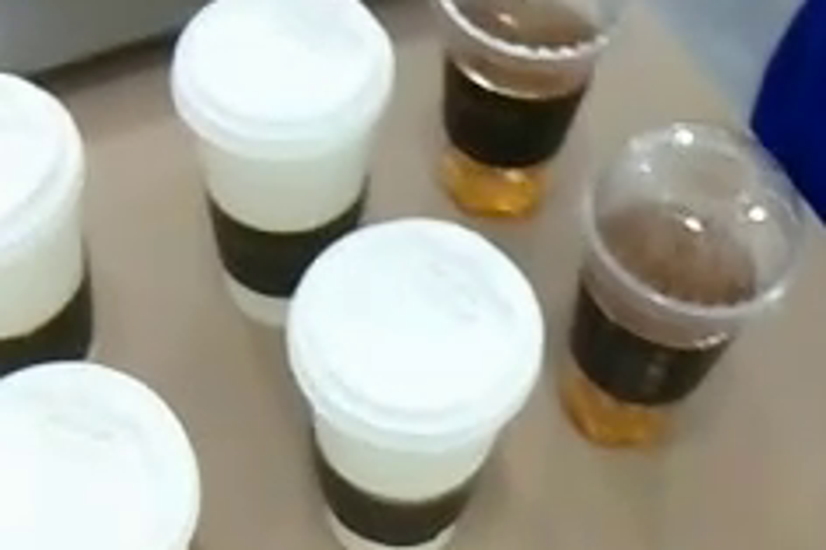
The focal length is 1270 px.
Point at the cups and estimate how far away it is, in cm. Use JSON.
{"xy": [418, 373], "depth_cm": 42.9}
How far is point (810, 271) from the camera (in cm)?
69.6
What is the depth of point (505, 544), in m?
0.580
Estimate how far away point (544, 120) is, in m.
0.598
